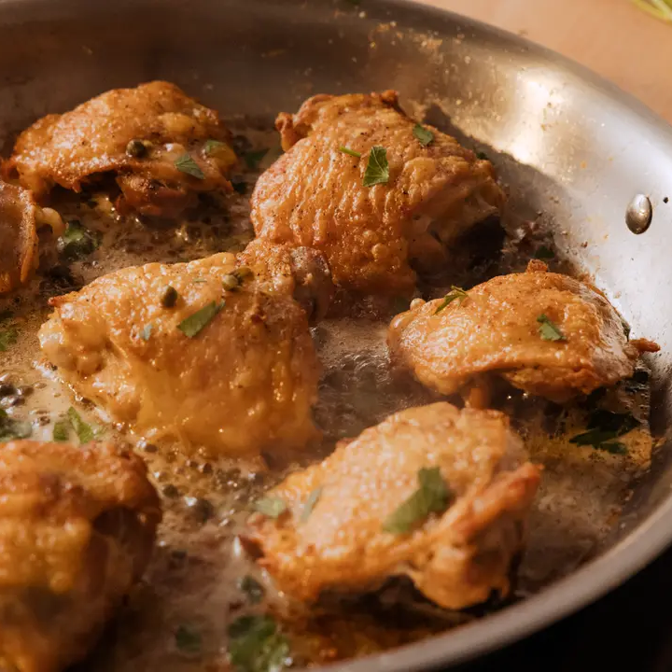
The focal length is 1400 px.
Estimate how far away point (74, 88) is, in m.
0.689
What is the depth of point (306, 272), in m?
0.555
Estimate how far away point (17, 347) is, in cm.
57.5
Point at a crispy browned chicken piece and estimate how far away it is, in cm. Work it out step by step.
Position in the image: (390, 484)
Edge pixels: (260, 549), (538, 475)
Apparent size = √((538 - 260)² + (549 - 475)²) = 288 px
True size ≈ 9.5 cm
Depth = focal length · true size / apparent size = 1400 · 9.5 / 288 = 46.2 cm
